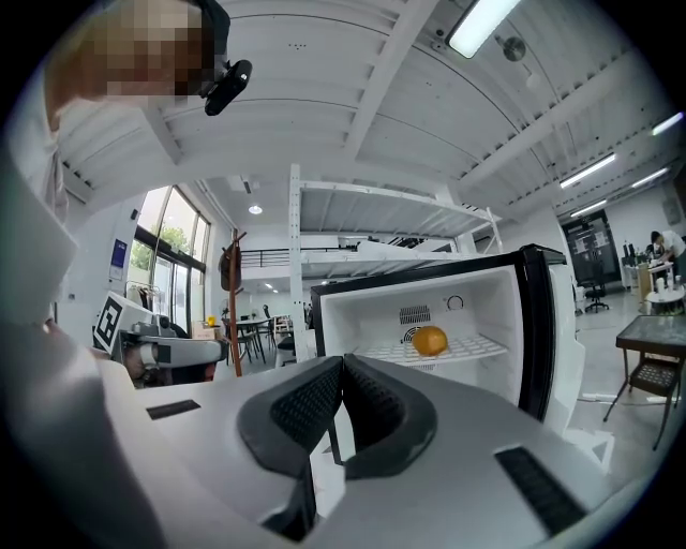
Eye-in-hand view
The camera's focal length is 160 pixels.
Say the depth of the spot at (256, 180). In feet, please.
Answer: 13.0
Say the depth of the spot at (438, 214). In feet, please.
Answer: 4.0
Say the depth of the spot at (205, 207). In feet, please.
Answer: 13.9
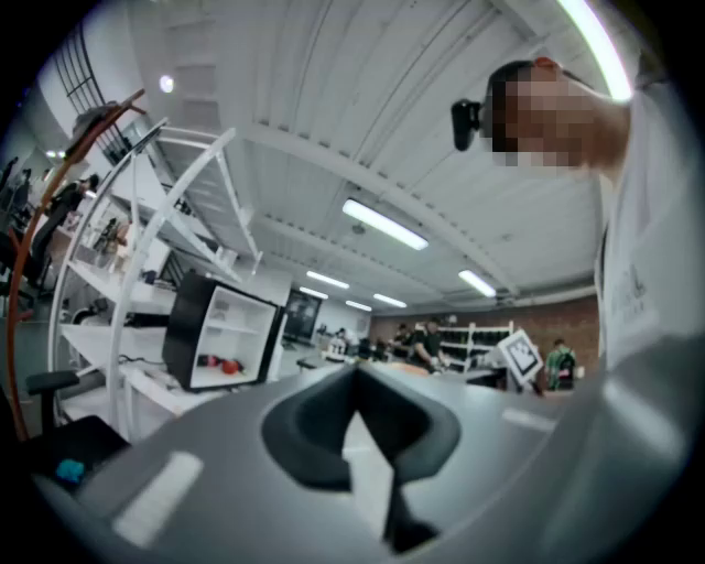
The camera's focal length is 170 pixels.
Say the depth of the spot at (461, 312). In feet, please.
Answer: 14.3
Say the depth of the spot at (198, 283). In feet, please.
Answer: 1.8
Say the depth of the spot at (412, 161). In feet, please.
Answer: 4.6
